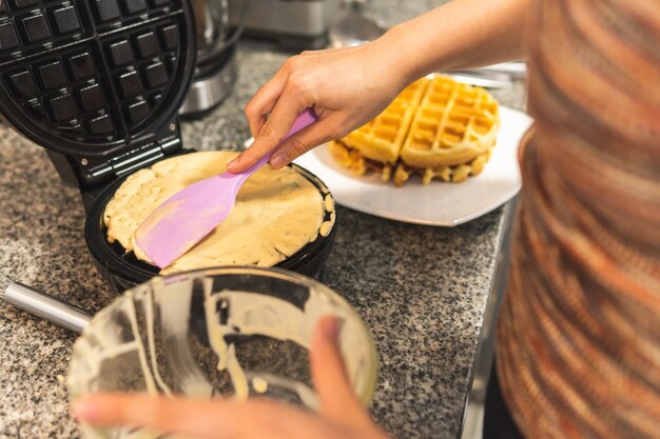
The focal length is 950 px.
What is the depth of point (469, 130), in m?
1.015
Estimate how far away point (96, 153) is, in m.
0.903
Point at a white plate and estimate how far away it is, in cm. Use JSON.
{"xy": [432, 194], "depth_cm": 99.4}
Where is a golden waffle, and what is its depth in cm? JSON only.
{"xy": [426, 135], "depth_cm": 102.2}
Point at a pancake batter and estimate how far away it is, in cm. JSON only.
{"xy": [243, 232], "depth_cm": 83.7}
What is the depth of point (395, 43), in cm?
85.9
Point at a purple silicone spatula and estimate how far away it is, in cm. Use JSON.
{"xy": [198, 210], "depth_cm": 83.7}
